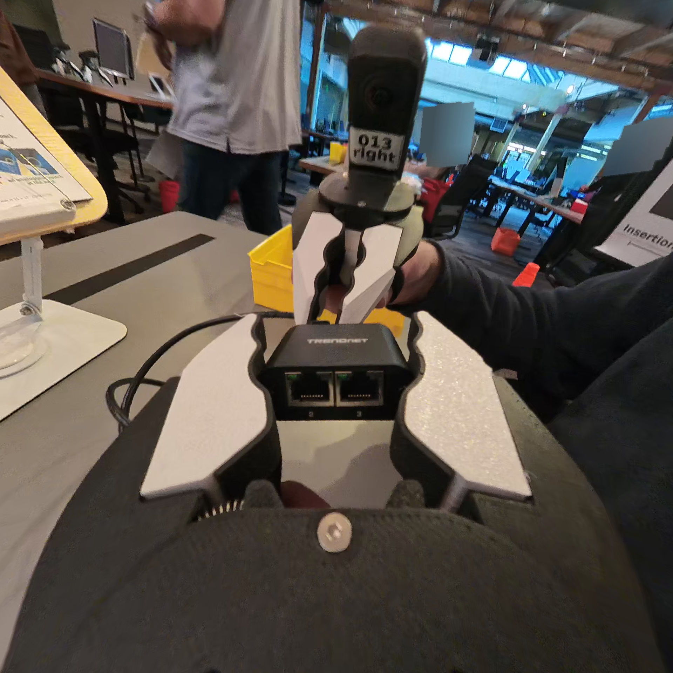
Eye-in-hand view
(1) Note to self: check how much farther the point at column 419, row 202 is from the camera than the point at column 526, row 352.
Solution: Along the viewing axis, the point at column 419, row 202 lies beyond the point at column 526, row 352 by 73.3 inches.
